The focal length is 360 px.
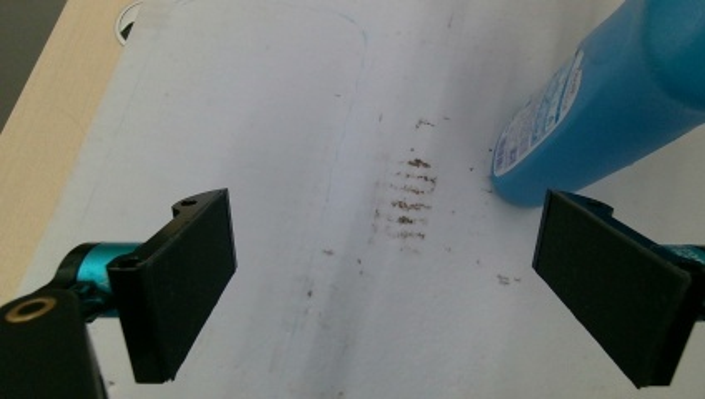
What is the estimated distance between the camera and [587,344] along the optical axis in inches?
9.53

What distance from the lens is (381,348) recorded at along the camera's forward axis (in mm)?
246

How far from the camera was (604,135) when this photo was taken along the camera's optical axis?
6.14 inches

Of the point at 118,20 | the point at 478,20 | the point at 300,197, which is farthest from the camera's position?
the point at 118,20

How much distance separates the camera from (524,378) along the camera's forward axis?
0.783 ft

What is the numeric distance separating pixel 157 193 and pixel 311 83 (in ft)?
0.48

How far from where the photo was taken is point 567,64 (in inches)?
7.62

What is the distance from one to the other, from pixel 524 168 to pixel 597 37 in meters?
0.08

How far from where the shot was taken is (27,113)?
31.5 centimetres

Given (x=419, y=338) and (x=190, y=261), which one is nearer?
(x=190, y=261)

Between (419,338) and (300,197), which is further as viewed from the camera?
(300,197)

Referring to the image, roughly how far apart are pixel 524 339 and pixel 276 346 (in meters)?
0.17

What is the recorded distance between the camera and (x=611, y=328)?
0.08 m

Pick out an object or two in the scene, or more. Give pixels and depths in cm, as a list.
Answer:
- bottle (599, 92): 14.7 cm

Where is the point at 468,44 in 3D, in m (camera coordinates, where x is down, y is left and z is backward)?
(-0.127, -0.094, -0.294)

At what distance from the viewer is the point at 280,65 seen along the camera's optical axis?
29.5 centimetres

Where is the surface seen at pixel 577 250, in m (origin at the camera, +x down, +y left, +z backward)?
(0.012, -0.054, -0.087)

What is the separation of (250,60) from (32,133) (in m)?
0.20
